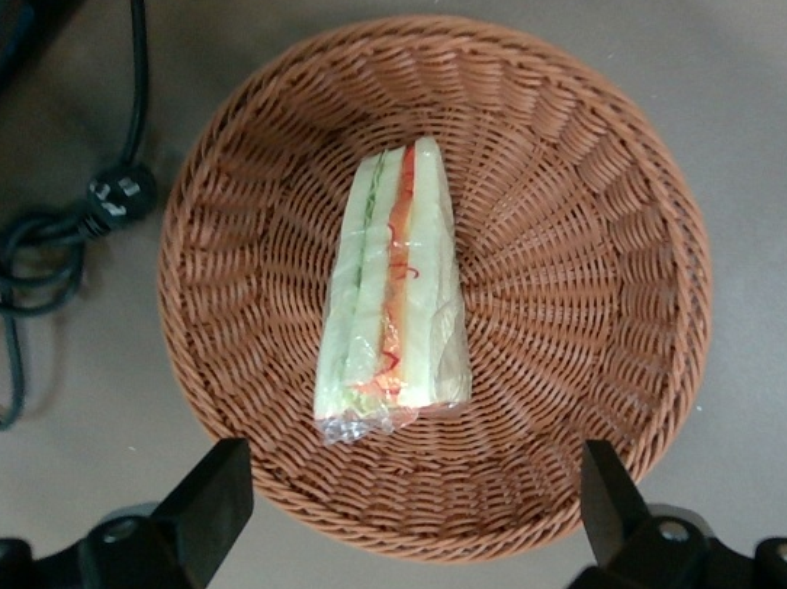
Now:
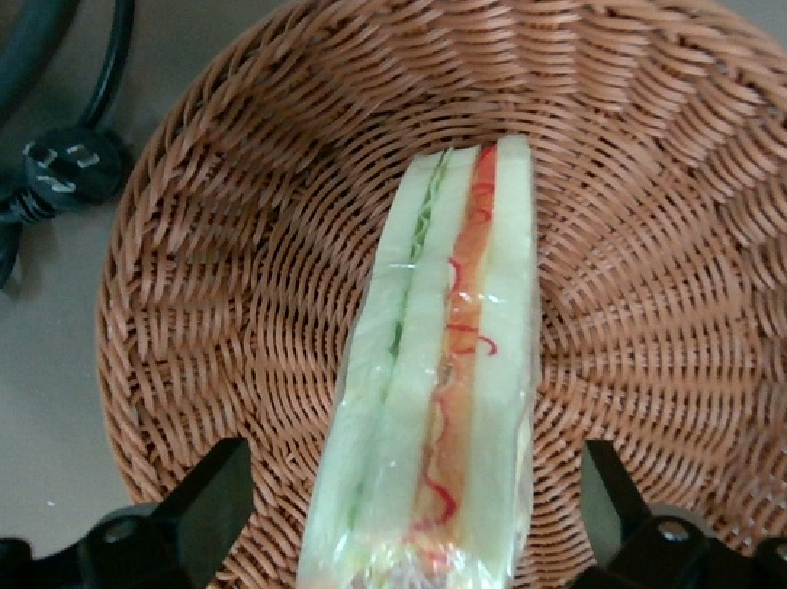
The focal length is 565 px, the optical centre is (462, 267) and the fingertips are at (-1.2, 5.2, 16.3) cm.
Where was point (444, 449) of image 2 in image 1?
[390, 332]
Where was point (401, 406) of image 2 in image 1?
[363, 313]
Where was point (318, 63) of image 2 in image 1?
[288, 103]
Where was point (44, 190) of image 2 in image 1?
[104, 214]
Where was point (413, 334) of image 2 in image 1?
[368, 271]
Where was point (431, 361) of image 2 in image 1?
[380, 286]
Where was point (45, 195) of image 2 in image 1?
[104, 217]
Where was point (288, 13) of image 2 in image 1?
[263, 75]
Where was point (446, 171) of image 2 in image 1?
[384, 167]
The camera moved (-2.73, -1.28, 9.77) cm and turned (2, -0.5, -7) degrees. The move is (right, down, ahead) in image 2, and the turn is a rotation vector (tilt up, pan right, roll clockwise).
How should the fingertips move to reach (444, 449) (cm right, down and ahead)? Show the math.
In image 1: (390, 332)
Lens distortion: small
With the camera's turn undone = (390, 332) rotated by (-2, 0.5, 7) degrees = (386, 343)
Parallax in y = 343 - 449 = -106 px
Pixels from centre = 343 - 267 = 76 px
Depth = (focal length * move down - pixels from centre * move ahead) / parallax = (565 * (-1.28) - 76 * 9.77) / (-106) = (-723.2 - 742.52) / (-106) = -1465.72 / (-106) = 13.8 cm
Right of the camera = (x - centre x) * depth / focal length = (444 - 462) * 13.8 / 565 = -0.4 cm
Down from the camera = (y - centre y) * depth / focal length = (449 - 267) * 13.8 / 565 = 4.4 cm
Offset = (right, down, depth) - fingertips = (-0.4, 4.4, 13.8) - (-1.2, 5.2, 16.3) = (0.8, -0.8, -2.5) cm
Between the fingers? maybe
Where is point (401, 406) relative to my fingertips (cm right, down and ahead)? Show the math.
In image 1: (363, 313)
Lens distortion: small
With the camera's turn undone = (363, 313) rotated by (-2, 0.5, 7) degrees = (362, 321)
Parallax in y = 321 - 406 = -85 px
Pixels from centre = 321 - 267 = 54 px
Depth = (focal length * move down - pixels from centre * move ahead) / parallax = (565 * (-1.28) - 54 * 9.77) / (-85) = (-723.2 - 527.58) / (-85) = -1250.78 / (-85) = 14.7 cm
Right of the camera = (x - centre x) * depth / focal length = (401 - 462) * 14.7 / 565 = -1.6 cm
Down from the camera = (y - centre y) * depth / focal length = (406 - 267) * 14.7 / 565 = 3.6 cm
Offset = (right, down, depth) - fingertips = (-1.6, 3.6, 14.7) - (-1.2, 5.2, 16.3) = (-0.4, -1.6, -1.6) cm
Between the fingers? no
